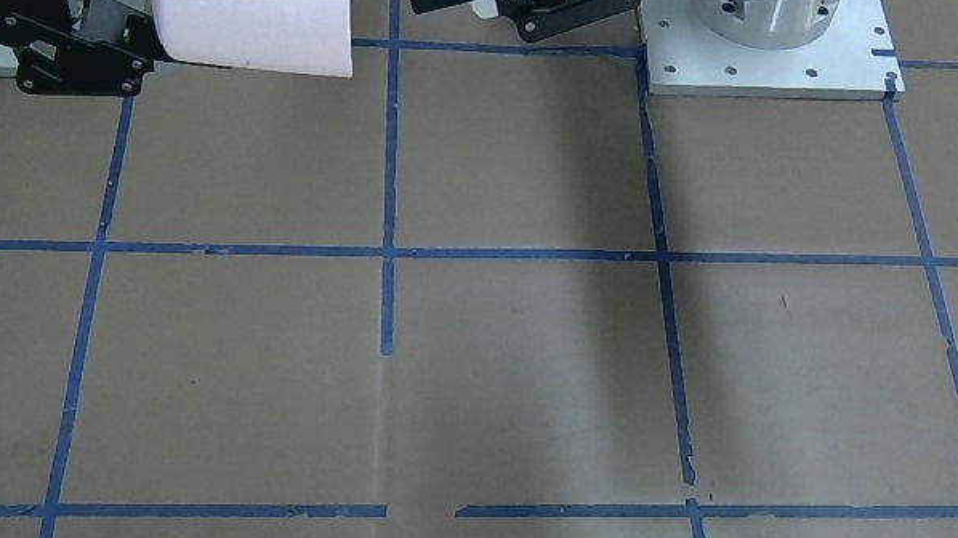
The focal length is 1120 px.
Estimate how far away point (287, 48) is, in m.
0.492
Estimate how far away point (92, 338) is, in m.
0.912
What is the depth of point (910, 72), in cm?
109.8
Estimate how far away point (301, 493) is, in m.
0.859
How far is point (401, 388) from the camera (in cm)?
90.3
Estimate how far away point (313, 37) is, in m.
0.487
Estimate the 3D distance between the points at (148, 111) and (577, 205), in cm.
40.8
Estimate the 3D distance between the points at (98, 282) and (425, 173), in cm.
29.9
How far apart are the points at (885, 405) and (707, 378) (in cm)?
14.8
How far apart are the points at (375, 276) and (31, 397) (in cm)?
29.4
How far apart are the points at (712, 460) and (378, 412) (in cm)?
26.8
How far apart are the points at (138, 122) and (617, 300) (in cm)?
47.2
